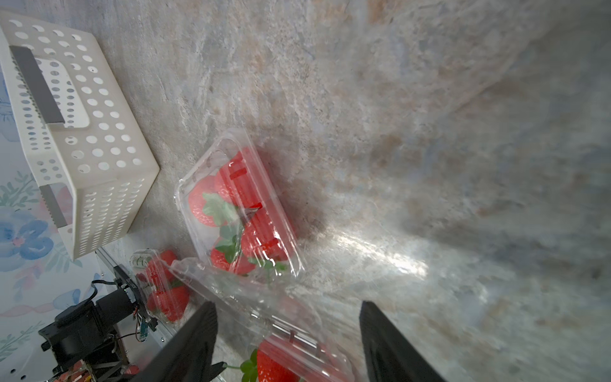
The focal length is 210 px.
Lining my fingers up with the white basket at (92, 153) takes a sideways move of 20.7 centimeters to the left.
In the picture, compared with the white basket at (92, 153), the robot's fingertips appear lower.
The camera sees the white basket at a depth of 22.1 centimeters.
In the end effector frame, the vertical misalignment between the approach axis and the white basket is 2.2 centimeters up.
